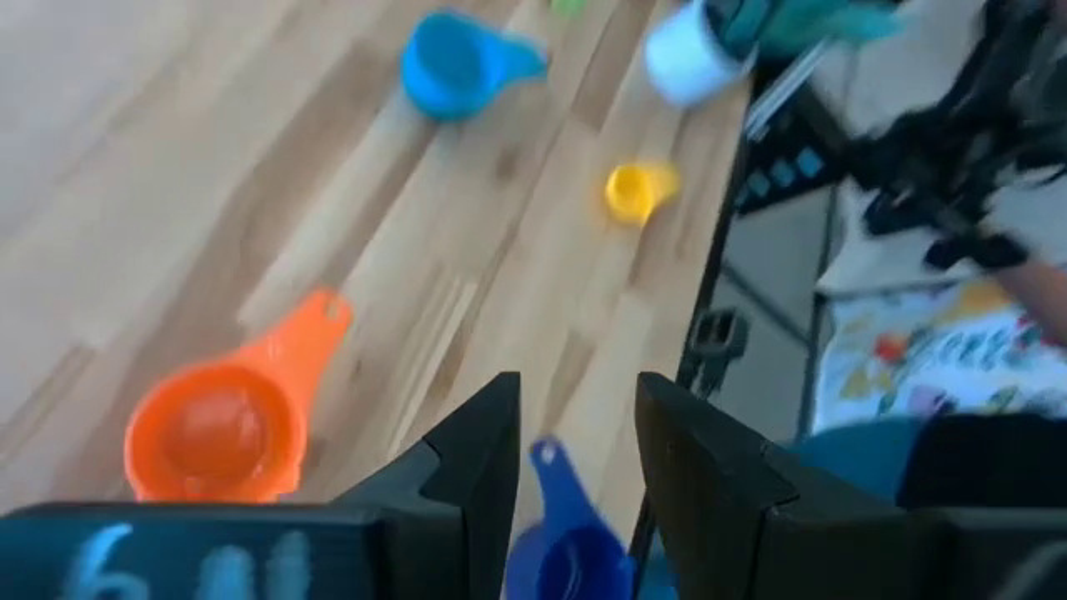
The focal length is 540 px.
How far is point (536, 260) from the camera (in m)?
0.467
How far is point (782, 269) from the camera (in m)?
2.264
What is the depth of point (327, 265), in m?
0.365
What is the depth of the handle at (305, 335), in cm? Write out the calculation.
Actual size ≈ 6.2 cm
Edges: (273, 380), (335, 295)
Apparent size = sqrt((335 - 273)^2 + (380 - 295)^2) = 105 px
Distance = focal length * actual size / apparent size = 540 * 6.2 / 105 = 31.9 cm
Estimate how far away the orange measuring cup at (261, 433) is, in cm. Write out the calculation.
Actual size ≈ 8.0 cm
Edges: (218, 358), (294, 489)
Apparent size = sqrt((294 - 218)^2 + (489 - 358)^2) = 151 px
Distance = focal length * actual size / apparent size = 540 * 8.0 / 151 = 28.6 cm
